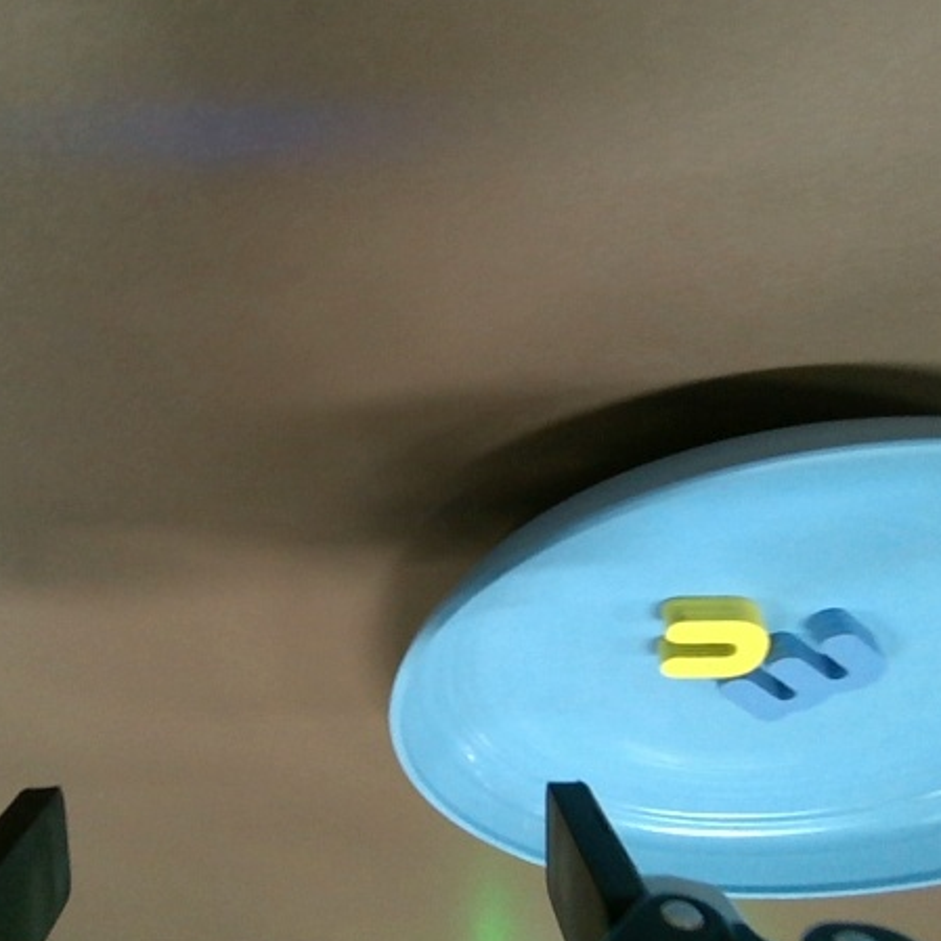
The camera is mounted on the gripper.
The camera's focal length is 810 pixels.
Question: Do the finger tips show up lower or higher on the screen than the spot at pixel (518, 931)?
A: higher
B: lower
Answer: A: higher

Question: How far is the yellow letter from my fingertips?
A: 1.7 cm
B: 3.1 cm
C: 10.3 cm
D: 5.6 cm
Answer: C: 10.3 cm

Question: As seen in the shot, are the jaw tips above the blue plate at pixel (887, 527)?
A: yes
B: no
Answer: B: no

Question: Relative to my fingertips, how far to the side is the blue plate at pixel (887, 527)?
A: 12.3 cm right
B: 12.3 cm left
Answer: A: 12.3 cm right

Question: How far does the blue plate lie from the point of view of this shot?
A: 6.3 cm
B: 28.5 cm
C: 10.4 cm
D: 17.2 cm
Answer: D: 17.2 cm

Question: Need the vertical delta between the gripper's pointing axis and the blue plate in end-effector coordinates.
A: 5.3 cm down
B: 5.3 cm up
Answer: B: 5.3 cm up

